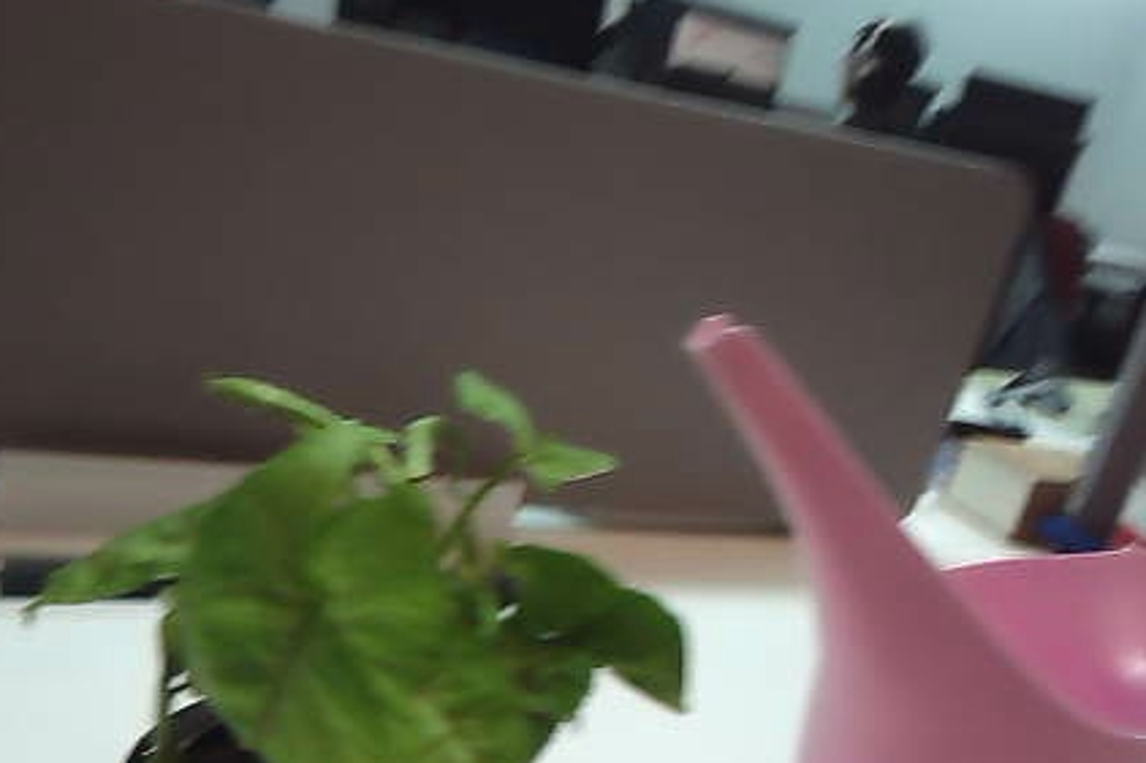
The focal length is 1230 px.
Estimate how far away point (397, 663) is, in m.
0.253
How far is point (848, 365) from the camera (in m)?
1.018
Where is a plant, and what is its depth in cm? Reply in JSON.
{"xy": [384, 650], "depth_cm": 25.4}
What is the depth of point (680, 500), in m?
1.024
